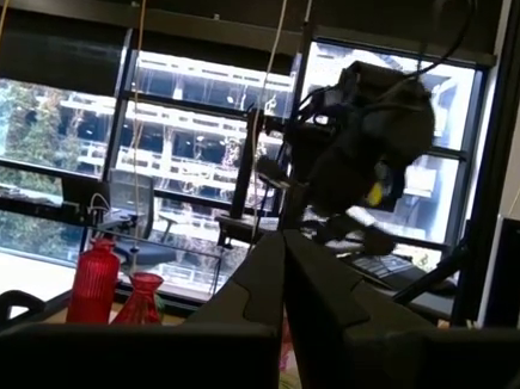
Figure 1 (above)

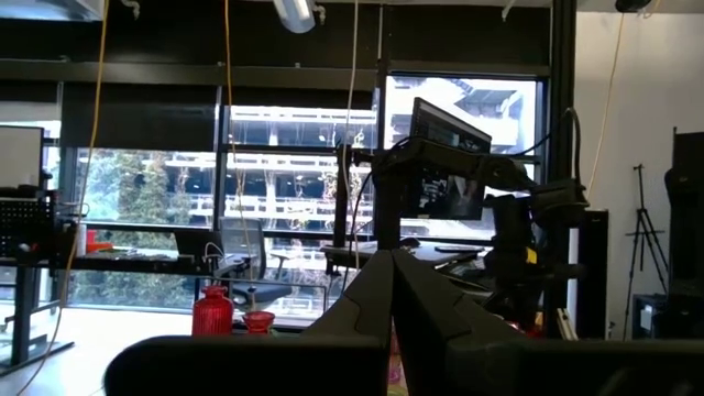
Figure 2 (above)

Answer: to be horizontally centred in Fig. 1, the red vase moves right.
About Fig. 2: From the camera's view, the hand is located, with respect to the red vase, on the right.
